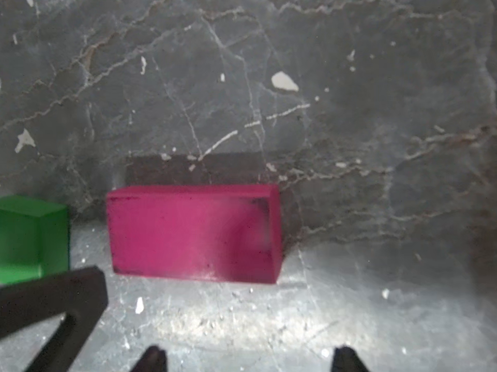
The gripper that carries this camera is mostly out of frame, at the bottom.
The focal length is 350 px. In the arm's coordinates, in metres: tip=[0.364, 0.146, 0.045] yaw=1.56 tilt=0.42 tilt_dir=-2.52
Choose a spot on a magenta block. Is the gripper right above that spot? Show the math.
Magenta block: at (193, 234)
Spot straight below the gripper: (281, 302)
Error right in the picture ~ -0.027 m
Error up in the picture ~ 0.026 m
Picture right, in the arm's axes = (cos(yaw), sin(yaw)) = (cos(1.56), sin(1.56)) = (0.011, 1.000)
Picture up, in the arm's axes = (-sin(yaw), cos(yaw)) = (-1.000, 0.011)
Move = error right * picture right + error up * picture up = -0.027 * (0.011, 1.000) + 0.026 * (-1.000, 0.011) = (-0.026, -0.027) m
New position = tip + move = (0.364, 0.146) + (-0.026, -0.027) = (0.338, 0.119) m
Distance to move = sqrt((-0.026)**2 + (-0.027)**2) = 0.037 m
Lined up (within 0.02 m)? 0.037 >= 0.02, so no
